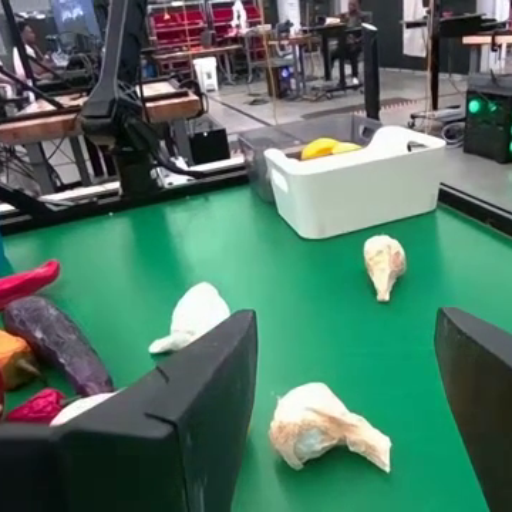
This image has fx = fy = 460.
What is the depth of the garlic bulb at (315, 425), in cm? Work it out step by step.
Actual size ≈ 5.7 cm
Edges: (271, 424), (373, 428)
Size in pixels = √((373 − 271)² + (428 − 424)²) = 102 px
Depth = focal length × actual size ÷ size in pixels = 460 × 5.7 ÷ 102 = 25.7 cm
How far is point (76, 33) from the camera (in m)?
3.206
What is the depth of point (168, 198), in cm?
72.8
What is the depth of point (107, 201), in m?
0.701
